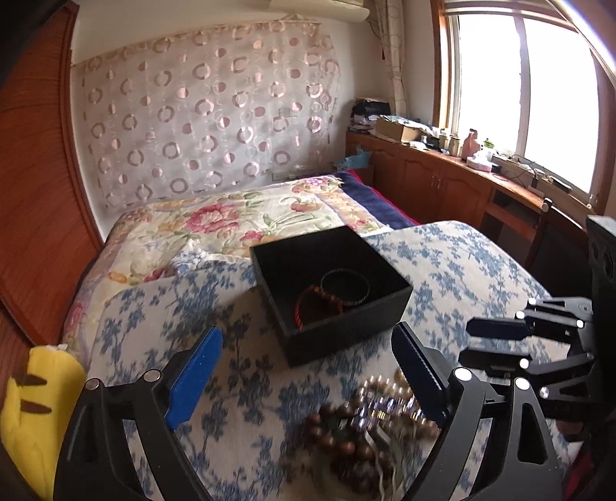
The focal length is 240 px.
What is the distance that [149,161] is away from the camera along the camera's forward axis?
4.918 ft

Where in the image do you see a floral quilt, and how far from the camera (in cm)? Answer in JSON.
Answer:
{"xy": [231, 224], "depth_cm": 100.6}

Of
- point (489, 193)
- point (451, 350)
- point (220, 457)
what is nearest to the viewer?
point (220, 457)

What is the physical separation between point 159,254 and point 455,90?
2.340 metres

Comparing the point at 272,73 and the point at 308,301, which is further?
the point at 272,73

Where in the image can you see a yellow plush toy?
(27,405)

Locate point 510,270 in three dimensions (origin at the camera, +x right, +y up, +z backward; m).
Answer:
(0.357, -0.015, -0.304)

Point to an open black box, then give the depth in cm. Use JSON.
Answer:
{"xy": [385, 305], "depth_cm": 19.9}

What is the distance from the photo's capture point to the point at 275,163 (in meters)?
1.973

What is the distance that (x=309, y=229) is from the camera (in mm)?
949

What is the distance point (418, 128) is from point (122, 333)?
195.4 centimetres

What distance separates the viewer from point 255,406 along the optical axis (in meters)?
0.172

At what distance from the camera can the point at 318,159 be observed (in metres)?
2.064

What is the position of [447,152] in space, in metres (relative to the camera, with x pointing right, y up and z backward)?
(1.035, 0.818, -1.400)

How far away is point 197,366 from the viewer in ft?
0.268

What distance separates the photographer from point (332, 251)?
29.7cm

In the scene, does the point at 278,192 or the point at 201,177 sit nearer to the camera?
the point at 278,192

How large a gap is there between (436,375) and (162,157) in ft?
6.930

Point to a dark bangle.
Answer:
[345, 287]

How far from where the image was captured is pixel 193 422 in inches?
6.00

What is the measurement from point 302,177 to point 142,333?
6.806 ft

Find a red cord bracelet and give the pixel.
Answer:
(304, 308)
